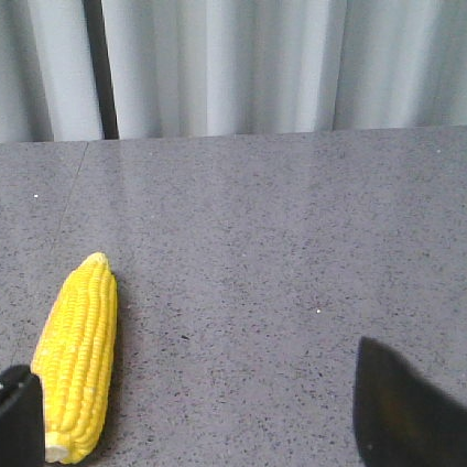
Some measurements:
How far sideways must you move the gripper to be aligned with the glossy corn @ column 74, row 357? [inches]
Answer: 3 left
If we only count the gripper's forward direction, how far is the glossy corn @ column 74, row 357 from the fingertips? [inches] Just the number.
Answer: 7
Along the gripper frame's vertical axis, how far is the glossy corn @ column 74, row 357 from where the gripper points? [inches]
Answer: 4 down
